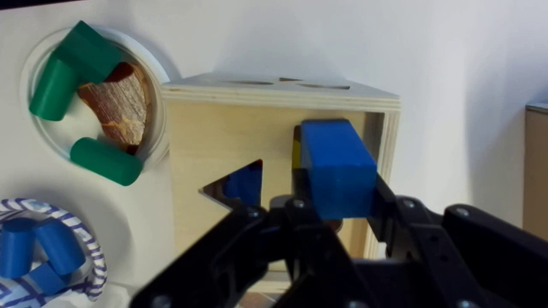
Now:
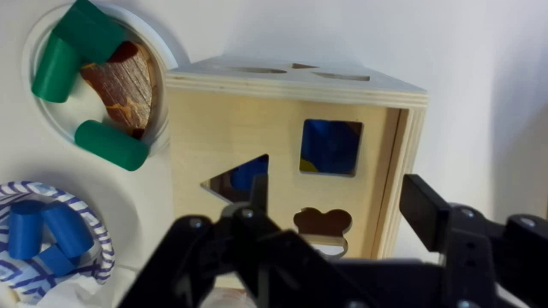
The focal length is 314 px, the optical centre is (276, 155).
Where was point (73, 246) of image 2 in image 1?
[65, 263]
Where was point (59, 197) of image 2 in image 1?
[52, 213]
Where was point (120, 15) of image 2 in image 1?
[117, 38]
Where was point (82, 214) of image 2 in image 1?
[75, 229]
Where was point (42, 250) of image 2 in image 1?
[32, 268]
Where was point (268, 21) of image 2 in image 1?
[256, 43]
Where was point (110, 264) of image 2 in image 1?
[102, 280]
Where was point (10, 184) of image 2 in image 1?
[4, 201]
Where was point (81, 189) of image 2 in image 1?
[74, 205]
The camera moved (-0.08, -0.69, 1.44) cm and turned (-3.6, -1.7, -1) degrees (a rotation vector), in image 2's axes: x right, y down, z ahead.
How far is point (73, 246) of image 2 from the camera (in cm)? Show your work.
In image 1: (65, 263)
Lens distortion: small
Without the rotation = (65, 263) rotated by (3.6, 1.7, 1) degrees = (80, 236)
Shift in y = 236 - 246 = -10 px
Pixels from centre = 236 - 155 = 81 px
Depth = (focal length * move down - pixels from centre * move ahead) / shift = (314 * (-0.69) - 81 * 1.44) / (-10) = (-216.66 - 116.64) / (-10) = -333.3 / (-10) = 33.3 cm
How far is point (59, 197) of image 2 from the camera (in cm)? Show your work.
In image 1: (52, 213)
Lens distortion: small
Without the rotation = (52, 213) rotated by (3.6, 1.7, 1) degrees = (67, 188)
Shift in y = 188 - 197 = -9 px, too small to triangulate
Depth: about 30.9 cm
